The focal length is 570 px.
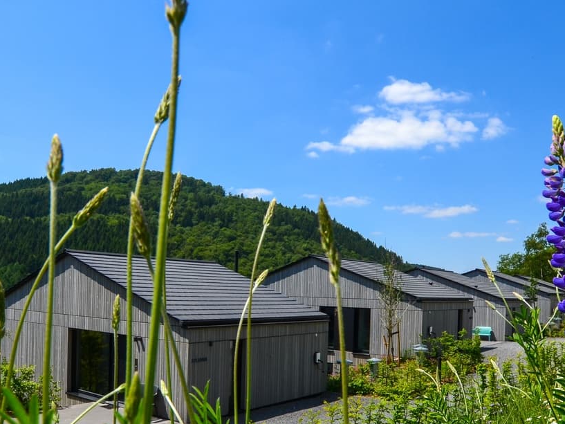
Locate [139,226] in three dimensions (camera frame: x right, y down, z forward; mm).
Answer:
(-163, 18, 667)

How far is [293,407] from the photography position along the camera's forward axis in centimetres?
1640

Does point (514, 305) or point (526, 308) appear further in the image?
point (514, 305)

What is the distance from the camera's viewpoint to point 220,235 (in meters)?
56.9

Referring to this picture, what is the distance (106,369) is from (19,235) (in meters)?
46.8

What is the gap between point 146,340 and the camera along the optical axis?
16.9 meters

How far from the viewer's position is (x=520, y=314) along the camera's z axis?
2.96 m

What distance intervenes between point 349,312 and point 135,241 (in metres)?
26.0

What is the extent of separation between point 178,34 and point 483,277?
4179 centimetres

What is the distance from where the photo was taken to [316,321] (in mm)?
18283

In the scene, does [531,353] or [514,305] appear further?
[514,305]

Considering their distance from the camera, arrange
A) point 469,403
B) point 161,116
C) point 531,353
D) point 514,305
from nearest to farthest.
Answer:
point 161,116, point 531,353, point 469,403, point 514,305

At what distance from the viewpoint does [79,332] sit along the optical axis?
18.0m

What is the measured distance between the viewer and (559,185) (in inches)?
71.7

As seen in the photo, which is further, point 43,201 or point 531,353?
point 43,201

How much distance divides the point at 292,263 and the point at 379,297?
426 cm

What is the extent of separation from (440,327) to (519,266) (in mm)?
40146

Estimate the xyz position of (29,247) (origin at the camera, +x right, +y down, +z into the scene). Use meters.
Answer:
(-22.30, 3.31, 51.86)

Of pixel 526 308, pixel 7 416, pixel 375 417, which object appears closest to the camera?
pixel 7 416

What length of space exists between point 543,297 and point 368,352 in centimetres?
2012

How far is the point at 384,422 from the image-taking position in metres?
8.96

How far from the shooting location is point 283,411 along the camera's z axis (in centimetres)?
1568

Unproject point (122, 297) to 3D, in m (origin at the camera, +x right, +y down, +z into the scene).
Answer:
(-4.80, 2.60, 17.44)
